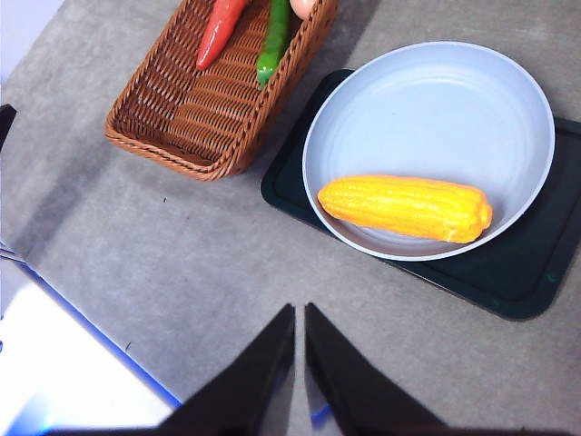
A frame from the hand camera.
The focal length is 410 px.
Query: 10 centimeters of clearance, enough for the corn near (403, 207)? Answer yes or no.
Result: yes
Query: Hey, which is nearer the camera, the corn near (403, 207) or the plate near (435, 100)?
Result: corn
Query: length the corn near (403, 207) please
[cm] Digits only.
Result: 13.4
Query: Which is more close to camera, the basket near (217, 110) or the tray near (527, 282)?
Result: tray
